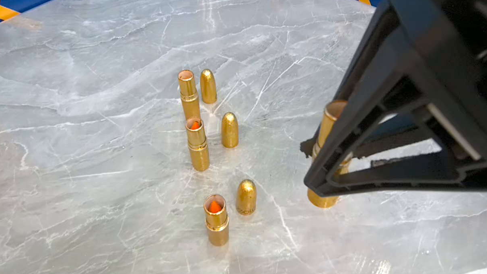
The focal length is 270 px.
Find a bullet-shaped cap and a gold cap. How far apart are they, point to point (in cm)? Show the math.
Bullet-shaped cap: at (206, 79), depth ≈ 31.6 cm
Gold cap: at (246, 190), depth ≈ 23.4 cm
Difference across the image ≈ 12.2 cm
Depth difference = 31.6 − 23.4 = 8.2 cm
Straight-line distance = √(difference across the image² + depth difference²) = √(12.2² + 8.2²) = 14.7 cm
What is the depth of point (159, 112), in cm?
32.7
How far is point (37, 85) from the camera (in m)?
0.344
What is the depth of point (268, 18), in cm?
45.6
